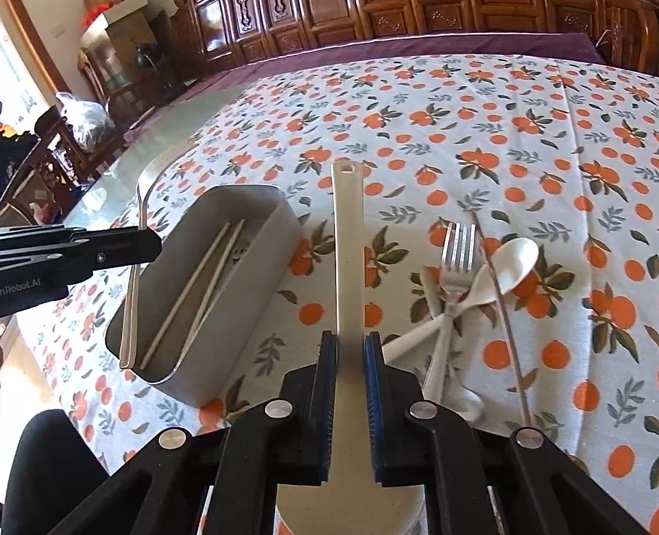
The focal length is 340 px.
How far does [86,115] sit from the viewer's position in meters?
1.454

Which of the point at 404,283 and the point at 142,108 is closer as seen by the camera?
the point at 404,283

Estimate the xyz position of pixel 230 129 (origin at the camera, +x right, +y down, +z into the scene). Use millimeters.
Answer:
(-192, -262, 602)

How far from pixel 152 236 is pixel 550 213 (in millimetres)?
310

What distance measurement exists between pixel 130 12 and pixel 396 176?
2.079 metres

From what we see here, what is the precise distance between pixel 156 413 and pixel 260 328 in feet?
0.426

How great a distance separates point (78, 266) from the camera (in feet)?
0.427

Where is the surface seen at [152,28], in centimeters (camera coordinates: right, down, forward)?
(-112.1, -145.3, 151.6)

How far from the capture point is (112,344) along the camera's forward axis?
0.886 feet

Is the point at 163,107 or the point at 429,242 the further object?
the point at 163,107

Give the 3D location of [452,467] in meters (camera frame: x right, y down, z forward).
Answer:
(0.024, 0.040, 0.057)

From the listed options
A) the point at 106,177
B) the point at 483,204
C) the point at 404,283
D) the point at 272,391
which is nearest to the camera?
the point at 272,391

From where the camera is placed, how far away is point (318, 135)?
0.467m

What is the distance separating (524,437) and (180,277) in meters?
0.352

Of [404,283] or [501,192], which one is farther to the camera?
[501,192]

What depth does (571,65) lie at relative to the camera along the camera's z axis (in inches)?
16.14

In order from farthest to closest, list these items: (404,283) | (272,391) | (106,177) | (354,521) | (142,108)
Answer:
(142,108) → (106,177) → (404,283) → (272,391) → (354,521)

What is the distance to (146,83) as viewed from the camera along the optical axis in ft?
4.950

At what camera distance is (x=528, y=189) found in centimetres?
28.1

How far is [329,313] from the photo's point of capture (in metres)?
0.274

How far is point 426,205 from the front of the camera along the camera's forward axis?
31.2 cm

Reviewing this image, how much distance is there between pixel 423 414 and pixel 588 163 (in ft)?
1.151

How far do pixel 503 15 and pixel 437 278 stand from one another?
3.785 ft
